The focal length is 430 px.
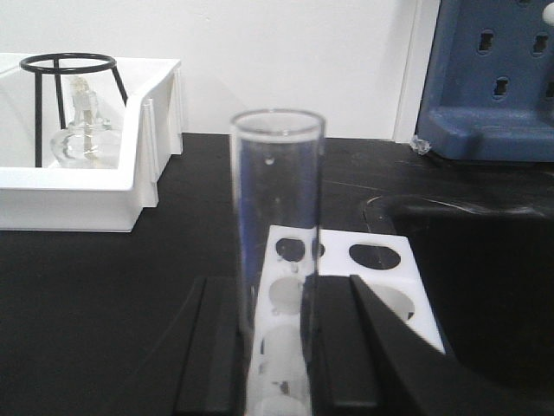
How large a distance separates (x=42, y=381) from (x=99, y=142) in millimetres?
252

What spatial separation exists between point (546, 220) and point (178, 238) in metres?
0.364

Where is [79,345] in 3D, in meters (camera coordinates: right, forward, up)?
(-0.122, 0.268, -0.092)

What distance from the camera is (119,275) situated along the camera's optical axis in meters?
0.331

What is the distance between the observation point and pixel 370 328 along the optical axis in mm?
86

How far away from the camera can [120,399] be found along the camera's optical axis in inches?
2.63

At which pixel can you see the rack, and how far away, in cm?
(333, 238), 25.5 cm

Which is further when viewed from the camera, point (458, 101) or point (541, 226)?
point (458, 101)

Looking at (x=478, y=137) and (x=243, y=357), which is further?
(x=478, y=137)

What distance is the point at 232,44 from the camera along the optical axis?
1.865 ft

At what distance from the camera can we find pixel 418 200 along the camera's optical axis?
0.456m

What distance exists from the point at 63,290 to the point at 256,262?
271mm

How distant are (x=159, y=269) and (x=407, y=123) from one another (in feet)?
1.354

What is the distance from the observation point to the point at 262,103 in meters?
0.604

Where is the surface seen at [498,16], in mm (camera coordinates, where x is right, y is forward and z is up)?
(269, 524, 219)

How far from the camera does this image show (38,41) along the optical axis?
569 mm

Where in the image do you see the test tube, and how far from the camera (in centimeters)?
[277,191], 8.7 centimeters

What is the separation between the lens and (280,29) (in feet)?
1.836
